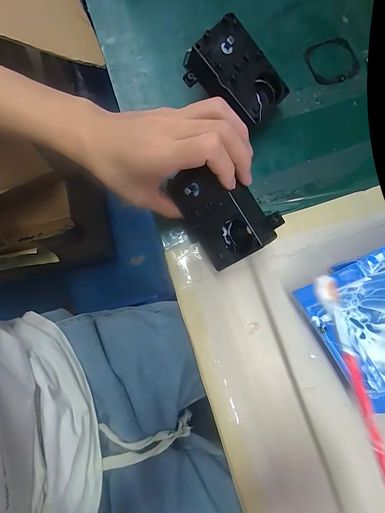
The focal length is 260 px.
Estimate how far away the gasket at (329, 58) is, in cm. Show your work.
Edges: (310, 72), (354, 51)
True span ≈ 6.1 cm
Apparent span = √((354 - 310)² + (72 - 51)²) = 49 px
Depth = focal length × true span / apparent span = 260 × 6.1 / 49 = 32.4 cm
